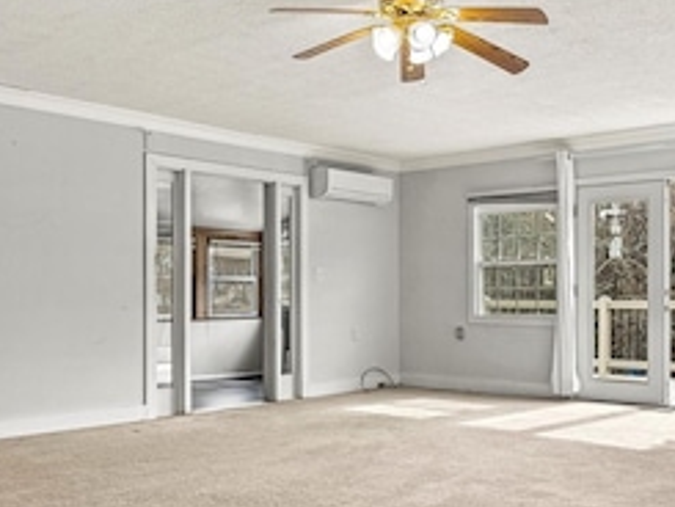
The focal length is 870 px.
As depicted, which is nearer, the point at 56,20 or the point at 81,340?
the point at 56,20

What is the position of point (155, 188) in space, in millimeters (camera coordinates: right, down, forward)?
(-1421, -518, 7296)

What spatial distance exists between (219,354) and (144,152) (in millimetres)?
4183

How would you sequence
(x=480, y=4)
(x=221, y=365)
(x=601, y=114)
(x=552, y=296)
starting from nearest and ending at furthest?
(x=480, y=4), (x=601, y=114), (x=552, y=296), (x=221, y=365)

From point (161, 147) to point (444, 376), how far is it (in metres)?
3.57

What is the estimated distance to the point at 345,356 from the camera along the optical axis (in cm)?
871

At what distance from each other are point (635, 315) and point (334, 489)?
13.7ft

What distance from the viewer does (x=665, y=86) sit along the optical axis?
5.67 metres

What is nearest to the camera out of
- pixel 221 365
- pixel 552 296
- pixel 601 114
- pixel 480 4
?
pixel 480 4

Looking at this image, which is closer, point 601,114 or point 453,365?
point 601,114

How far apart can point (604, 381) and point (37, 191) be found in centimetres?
495

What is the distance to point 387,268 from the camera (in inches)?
359

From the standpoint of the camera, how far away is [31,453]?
5717mm

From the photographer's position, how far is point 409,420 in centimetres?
669

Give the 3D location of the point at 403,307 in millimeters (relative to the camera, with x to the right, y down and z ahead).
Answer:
(730, 570, 9176)

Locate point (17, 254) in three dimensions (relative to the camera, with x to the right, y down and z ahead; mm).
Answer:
(-2186, 15, 6457)

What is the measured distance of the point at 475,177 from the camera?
8554 millimetres

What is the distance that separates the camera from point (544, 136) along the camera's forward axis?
7615 mm

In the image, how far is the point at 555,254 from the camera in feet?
26.1

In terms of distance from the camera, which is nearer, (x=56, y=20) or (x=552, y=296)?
(x=56, y=20)

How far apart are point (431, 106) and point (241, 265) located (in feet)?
17.9

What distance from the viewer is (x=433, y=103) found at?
6337 millimetres

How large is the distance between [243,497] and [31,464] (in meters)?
1.65
